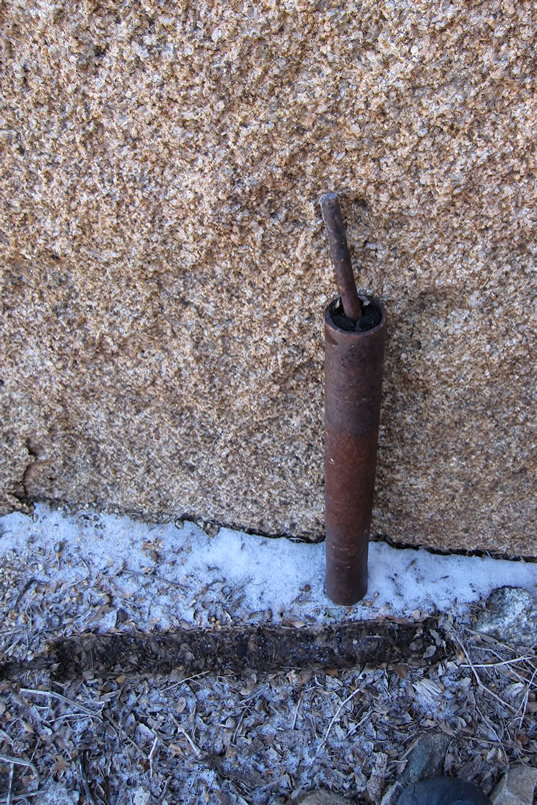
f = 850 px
The span of the pipe opening @ x=364, y=319 from edge to edge is 55 millimeters.
The depth of the pipe opening @ x=364, y=319 is 915 millimeters.
